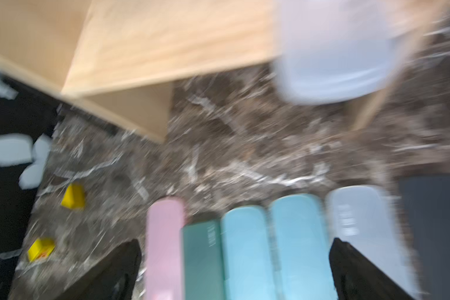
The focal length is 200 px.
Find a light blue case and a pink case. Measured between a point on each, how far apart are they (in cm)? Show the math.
Light blue case: pixel (249, 269), depth ≈ 30.8 cm
Pink case: pixel (165, 216), depth ≈ 39.6 cm
Gap across the image ≈ 16.6 cm
Depth gap = 39.6 − 30.8 = 8.8 cm
Straight-line distance = √(gap across the image² + depth gap²) = √(16.6² + 8.8²) = 18.8 cm
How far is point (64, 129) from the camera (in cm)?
58.6
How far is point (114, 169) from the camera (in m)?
0.476
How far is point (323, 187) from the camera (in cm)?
32.1
